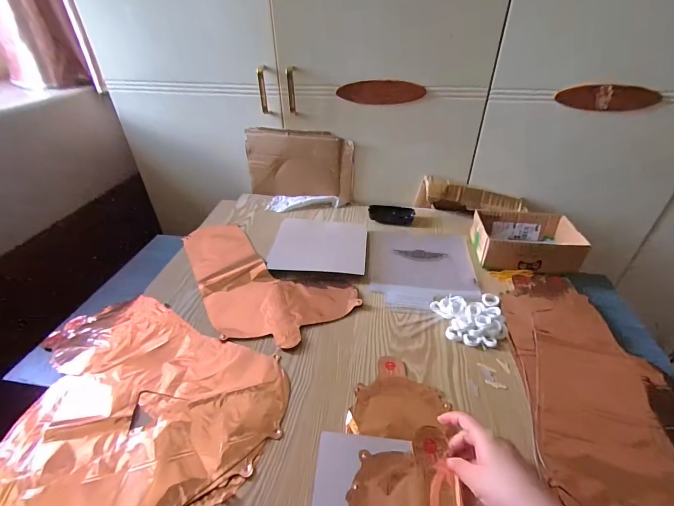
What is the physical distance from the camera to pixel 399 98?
2.554 ft

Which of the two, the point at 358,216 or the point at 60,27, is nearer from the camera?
the point at 358,216

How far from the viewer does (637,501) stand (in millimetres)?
363

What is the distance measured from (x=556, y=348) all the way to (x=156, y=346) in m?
0.629

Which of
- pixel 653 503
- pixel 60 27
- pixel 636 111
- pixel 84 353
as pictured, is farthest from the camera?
pixel 60 27

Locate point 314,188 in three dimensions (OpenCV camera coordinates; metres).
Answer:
(-0.062, -0.180, 0.931)

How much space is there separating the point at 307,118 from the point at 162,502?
0.755 metres

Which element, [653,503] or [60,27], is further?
[60,27]

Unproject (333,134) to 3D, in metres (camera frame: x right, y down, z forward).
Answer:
(-0.009, -0.296, 0.837)

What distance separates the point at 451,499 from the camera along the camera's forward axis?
356 millimetres

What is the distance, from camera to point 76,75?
1.086 m

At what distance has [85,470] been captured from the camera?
392 mm

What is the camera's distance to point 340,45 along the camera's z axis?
0.712m

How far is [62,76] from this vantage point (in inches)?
40.77

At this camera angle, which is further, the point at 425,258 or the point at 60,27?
the point at 60,27

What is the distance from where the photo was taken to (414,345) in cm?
53.1

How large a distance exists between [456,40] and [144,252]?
842 mm

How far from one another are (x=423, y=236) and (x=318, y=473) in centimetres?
54.7

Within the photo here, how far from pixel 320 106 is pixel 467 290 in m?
0.531

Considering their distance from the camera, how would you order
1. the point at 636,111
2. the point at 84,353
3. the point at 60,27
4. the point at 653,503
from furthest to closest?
the point at 60,27, the point at 636,111, the point at 84,353, the point at 653,503

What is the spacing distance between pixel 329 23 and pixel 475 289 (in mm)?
604

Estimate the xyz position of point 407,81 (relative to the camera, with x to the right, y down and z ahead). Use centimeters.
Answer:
(15.7, -38.5, 75.4)

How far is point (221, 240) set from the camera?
76.6 centimetres
